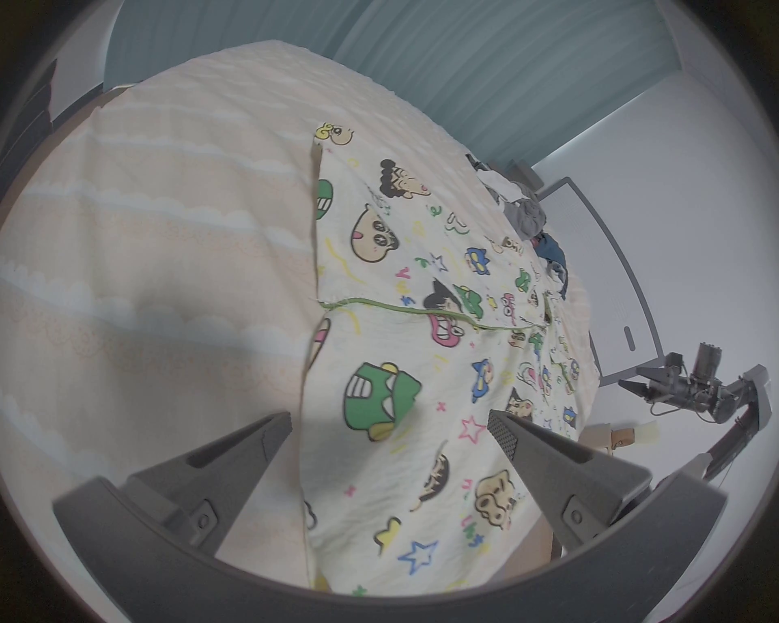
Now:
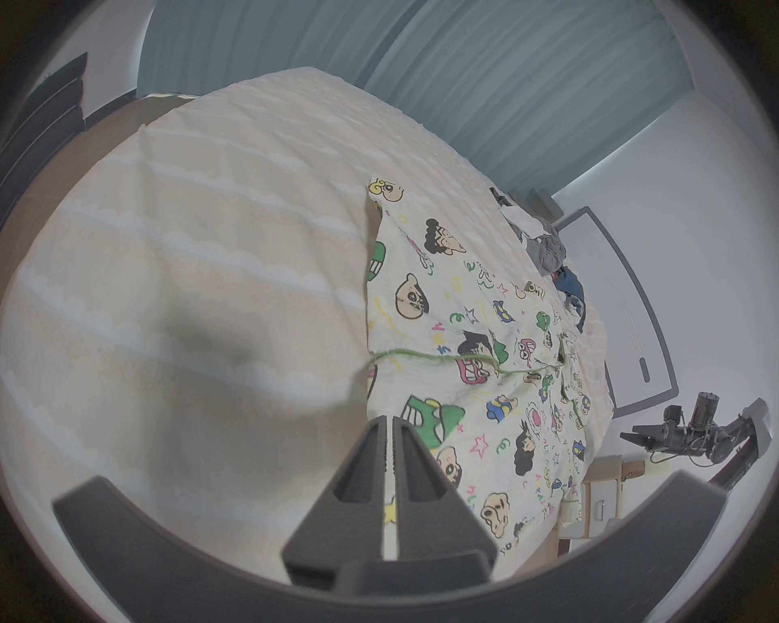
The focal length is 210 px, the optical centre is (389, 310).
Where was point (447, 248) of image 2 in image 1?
[406, 191]
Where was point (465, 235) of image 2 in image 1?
[433, 188]
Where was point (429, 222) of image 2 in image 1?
[384, 163]
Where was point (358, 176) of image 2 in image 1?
[307, 126]
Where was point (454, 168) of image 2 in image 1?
[425, 131]
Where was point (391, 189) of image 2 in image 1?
[339, 132]
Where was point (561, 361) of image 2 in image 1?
[548, 322]
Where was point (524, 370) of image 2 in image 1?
[508, 327]
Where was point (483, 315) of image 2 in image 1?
[453, 263]
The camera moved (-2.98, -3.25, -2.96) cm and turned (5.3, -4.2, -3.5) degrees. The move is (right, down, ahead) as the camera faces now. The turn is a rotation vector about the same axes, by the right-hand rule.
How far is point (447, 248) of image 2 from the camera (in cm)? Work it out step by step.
In image 1: (406, 191)
Lens distortion: too large to triangulate
Depth by eye ≈ 25.2 cm
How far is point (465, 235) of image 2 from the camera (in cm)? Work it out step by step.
In image 1: (433, 188)
Lens distortion: too large to triangulate
Depth by eye ≈ 36.5 cm
